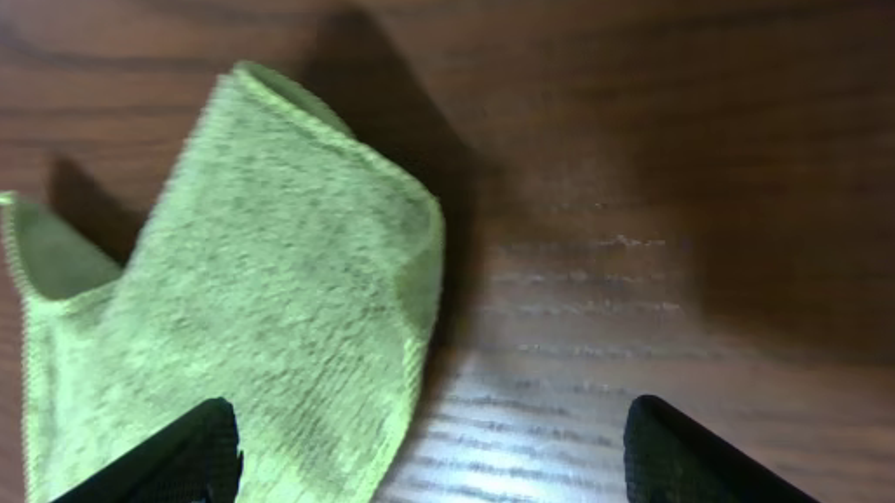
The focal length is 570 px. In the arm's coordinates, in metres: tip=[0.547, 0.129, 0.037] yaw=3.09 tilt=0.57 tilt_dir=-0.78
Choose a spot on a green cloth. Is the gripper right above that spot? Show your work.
Green cloth: at (263, 310)
Spot straight below the gripper: (503, 372)
Offset right in the picture ≈ -0.052 m
Offset up in the picture ≈ 0.014 m
Picture right, in the arm's axes = (cos(yaw), sin(yaw)) = (cos(3.09), sin(3.09)) = (-0.999, 0.052)
Picture up, in the arm's axes = (-sin(yaw), cos(yaw)) = (-0.052, -0.999)
Move = offset right × picture right + offset up × picture up = -0.052 × (-0.999, 0.052) + 0.014 × (-0.052, -0.999) = (0.051, -0.017) m
Goal = tip + move = (0.547, 0.129) + (0.051, -0.017) = (0.598, 0.112) m
Length of the move = √(0.051² + (-0.017)²) = 0.054 m
Lined up (within 0.02 m)? 0.054 ≥ 0.02, so no
